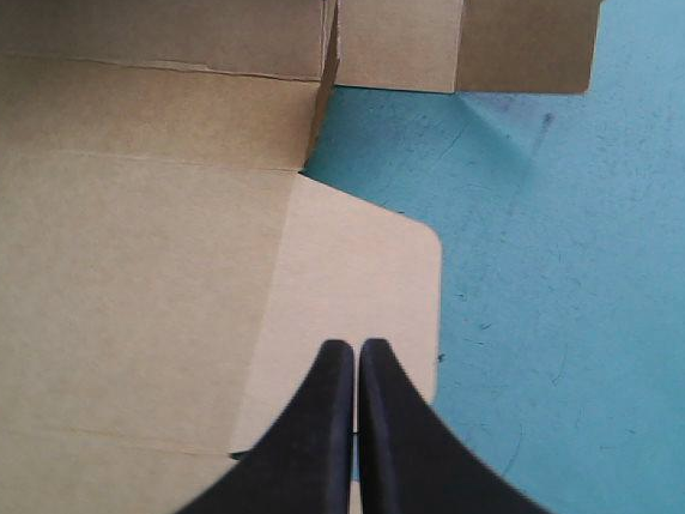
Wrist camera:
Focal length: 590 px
Looking through the camera, point (x=337, y=30) is about 40 cm away.
Along the camera's viewing axis, point (x=590, y=194) is 40 cm out.
From point (x=12, y=227) to point (x=590, y=194) it is 37 cm.
Between point (x=337, y=30) and point (x=672, y=134), the distance is 26 cm.
The distance between the lens and point (x=7, y=488) is 28 cm.
